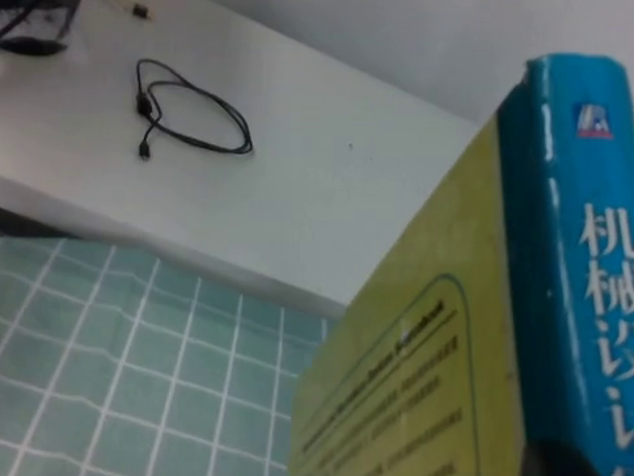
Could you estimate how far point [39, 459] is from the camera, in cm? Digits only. 50.3
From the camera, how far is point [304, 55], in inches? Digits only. 42.2
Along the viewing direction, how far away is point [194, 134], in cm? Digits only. 82.6
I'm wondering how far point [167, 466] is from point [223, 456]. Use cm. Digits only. 4.3
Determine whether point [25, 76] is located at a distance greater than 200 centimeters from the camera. no
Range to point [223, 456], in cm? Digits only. 56.4
